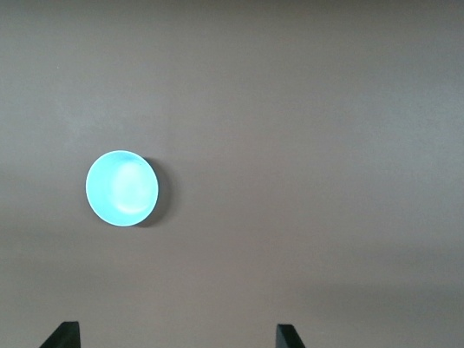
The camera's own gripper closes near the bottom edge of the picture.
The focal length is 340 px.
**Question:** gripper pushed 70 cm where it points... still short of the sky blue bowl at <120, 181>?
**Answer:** nope

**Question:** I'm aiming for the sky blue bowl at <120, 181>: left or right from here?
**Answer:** Easy: left.

